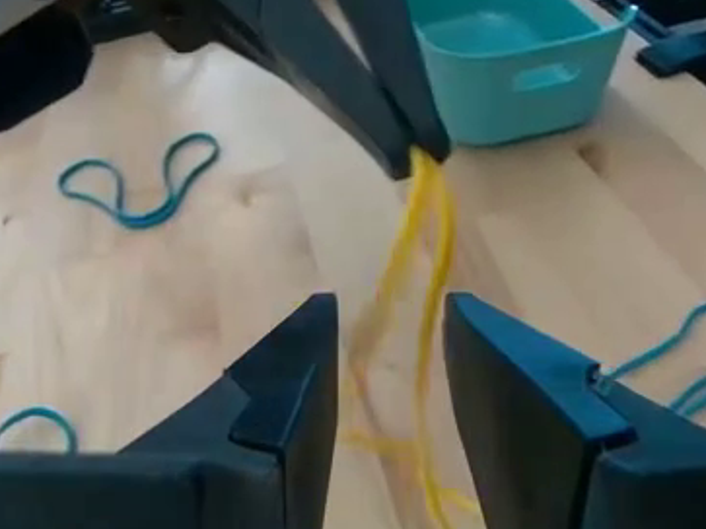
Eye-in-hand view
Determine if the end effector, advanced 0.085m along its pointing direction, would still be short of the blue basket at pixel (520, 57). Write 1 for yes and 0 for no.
1

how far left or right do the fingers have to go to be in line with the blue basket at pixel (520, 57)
0.072m to the right

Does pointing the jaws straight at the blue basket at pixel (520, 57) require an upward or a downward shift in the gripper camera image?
up

